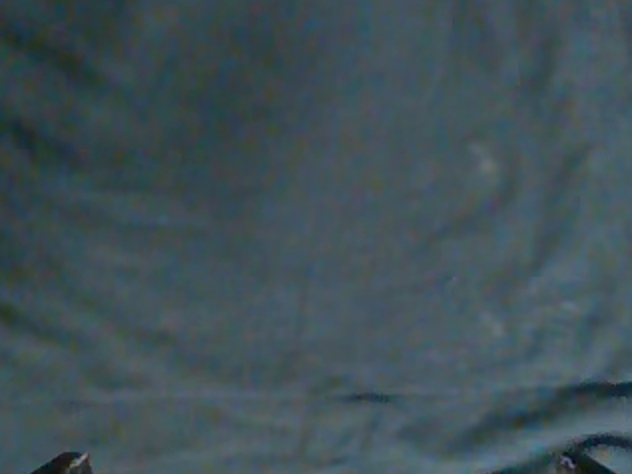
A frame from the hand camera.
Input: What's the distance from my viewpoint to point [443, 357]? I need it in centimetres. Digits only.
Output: 24.8
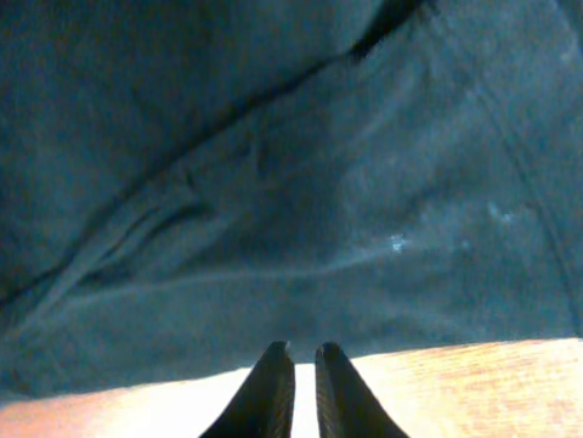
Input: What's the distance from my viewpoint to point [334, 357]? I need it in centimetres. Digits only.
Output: 8.2
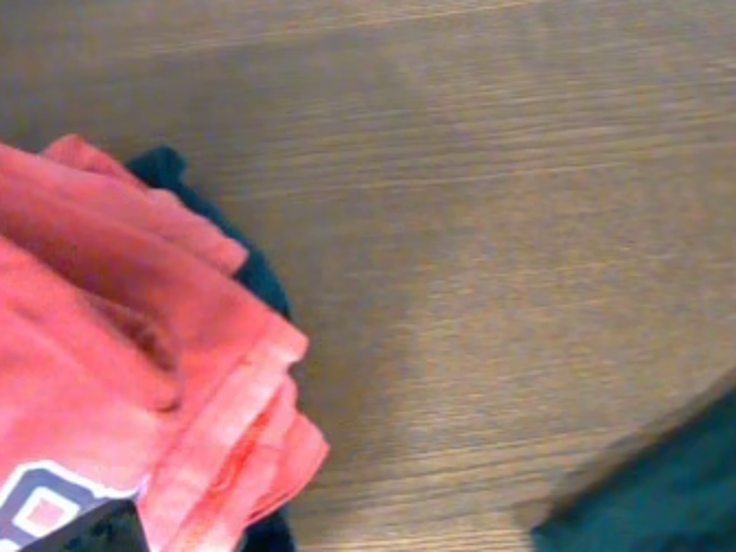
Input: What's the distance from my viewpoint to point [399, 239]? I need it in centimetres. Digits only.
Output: 37.8
